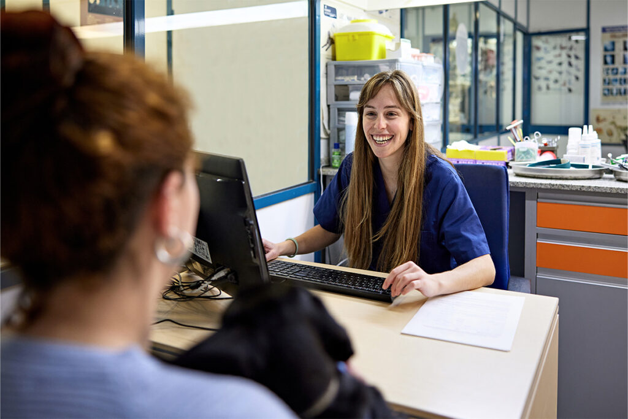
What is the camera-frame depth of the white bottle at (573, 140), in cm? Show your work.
Opposite edges: (575, 127), (572, 154)
Real size across the view ~ 15.2 cm
Size in the image = sqrt((575 - 572)**2 + (154 - 127)**2) = 27 px
Focal length ~ 530 px
Depth = focal length * real size / size in the image = 530 * 15.2 / 27 = 298.4 cm
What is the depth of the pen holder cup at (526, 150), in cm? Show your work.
Opposite edges: (514, 149), (538, 149)
Real size across the view ~ 13.7 cm
Size in the image = 538 - 514 = 24 px
Depth = focal length * real size / size in the image = 530 * 13.7 / 24 = 302.5 cm
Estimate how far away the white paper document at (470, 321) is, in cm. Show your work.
Opposite edges: (417, 310), (517, 327)
Real size across the view ~ 24.1 cm
Size in the image = sqrt((517 - 417)**2 + (327 - 310)**2) = 101 px
Depth = focal length * real size / size in the image = 530 * 24.1 / 101 = 126.5 cm
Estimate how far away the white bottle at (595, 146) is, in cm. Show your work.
Opposite edges: (592, 125), (595, 163)
Real size across the view ~ 20.4 cm
Size in the image = sqrt((595 - 592)**2 + (163 - 125)**2) = 38 px
Depth = focal length * real size / size in the image = 530 * 20.4 / 38 = 284.5 cm
